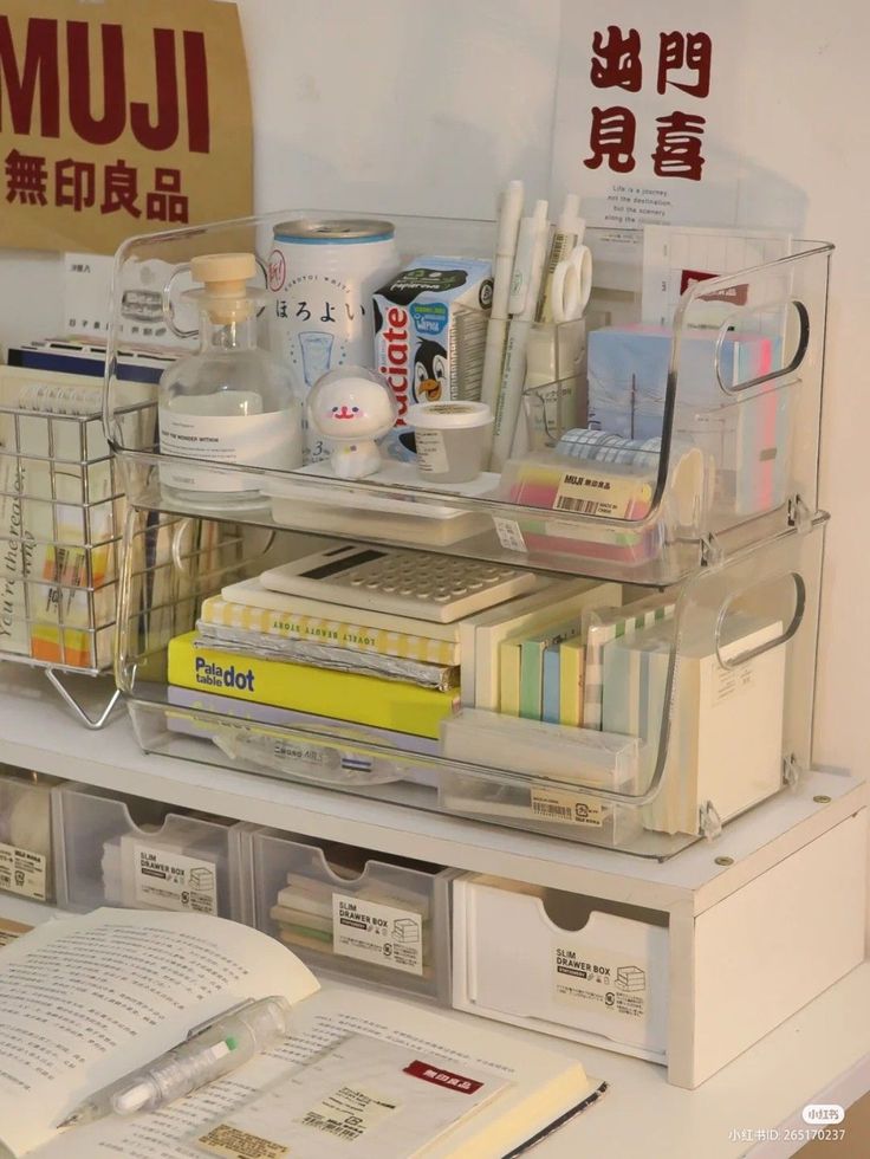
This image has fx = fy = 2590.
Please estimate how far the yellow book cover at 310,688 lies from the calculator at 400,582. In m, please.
~0.07 m
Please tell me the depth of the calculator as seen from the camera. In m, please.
~1.28 m
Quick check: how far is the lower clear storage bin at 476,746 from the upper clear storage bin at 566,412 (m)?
~0.17 m
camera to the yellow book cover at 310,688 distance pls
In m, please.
~1.27 m
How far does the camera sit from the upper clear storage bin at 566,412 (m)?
~1.24 m
